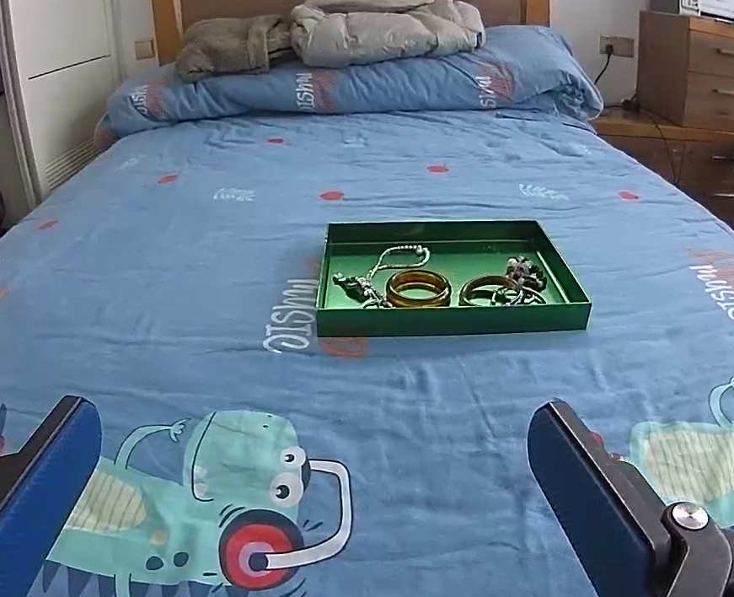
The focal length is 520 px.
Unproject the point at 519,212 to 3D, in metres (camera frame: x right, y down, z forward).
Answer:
(0.260, -0.140, 0.846)

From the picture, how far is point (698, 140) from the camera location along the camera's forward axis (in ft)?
5.433

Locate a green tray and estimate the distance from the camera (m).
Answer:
(452, 326), 0.544 m

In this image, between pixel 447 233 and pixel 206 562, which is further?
pixel 447 233

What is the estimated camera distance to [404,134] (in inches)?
49.07

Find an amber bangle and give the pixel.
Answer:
(418,288)

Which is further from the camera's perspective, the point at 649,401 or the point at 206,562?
the point at 649,401

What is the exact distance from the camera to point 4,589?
0.201 feet

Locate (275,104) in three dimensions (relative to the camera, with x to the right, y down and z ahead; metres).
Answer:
(-0.267, -0.577, 1.460)

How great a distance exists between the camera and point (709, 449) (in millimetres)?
388

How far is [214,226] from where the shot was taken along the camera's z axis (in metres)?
0.809

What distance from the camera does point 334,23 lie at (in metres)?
1.410

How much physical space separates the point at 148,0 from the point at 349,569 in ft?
7.112

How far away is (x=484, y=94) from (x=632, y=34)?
1014 mm

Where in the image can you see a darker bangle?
(487, 290)

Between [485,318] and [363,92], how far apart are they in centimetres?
110.9

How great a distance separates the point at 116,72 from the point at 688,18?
2337 mm

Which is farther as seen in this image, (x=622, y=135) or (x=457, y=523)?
(x=622, y=135)

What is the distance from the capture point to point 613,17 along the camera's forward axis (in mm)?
1791

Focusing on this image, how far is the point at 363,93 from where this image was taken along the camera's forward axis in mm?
1447
